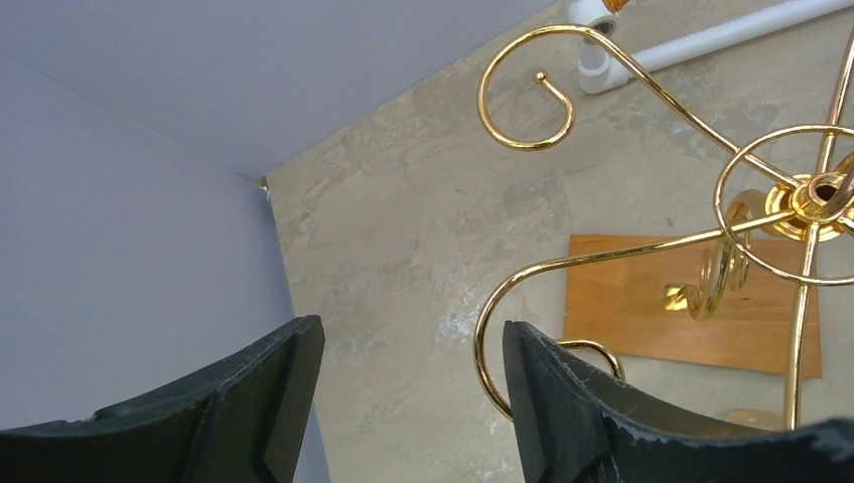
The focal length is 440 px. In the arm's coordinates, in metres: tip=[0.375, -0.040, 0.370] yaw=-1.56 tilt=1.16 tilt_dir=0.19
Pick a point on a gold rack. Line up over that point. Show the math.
Gold rack: pixel (805, 213)
Going straight down, the gripper lands at: (552, 353)
Offset right in the image ≈ 0.126 m
Offset up in the image ≈ 0.031 m
Image right, in the arm's axes = (cos(yaw), sin(yaw)) = (cos(-1.56), sin(-1.56)) = (0.011, -1.000)
Image up, in the arm's axes = (-sin(yaw), cos(yaw)) = (1.000, 0.011)
Move = offset right · image right + offset up · image up = 0.126 · (0.011, -1.000) + 0.031 · (1.000, 0.011) = (0.032, -0.126) m
Target = tip + move = (0.375, -0.040) + (0.032, -0.126) = (0.407, -0.166) m
Distance to move = √(0.032² + (-0.126)²) = 0.130 m
Lined up to begin with (within 0.02 m)? 0.130 ≥ 0.02, so no
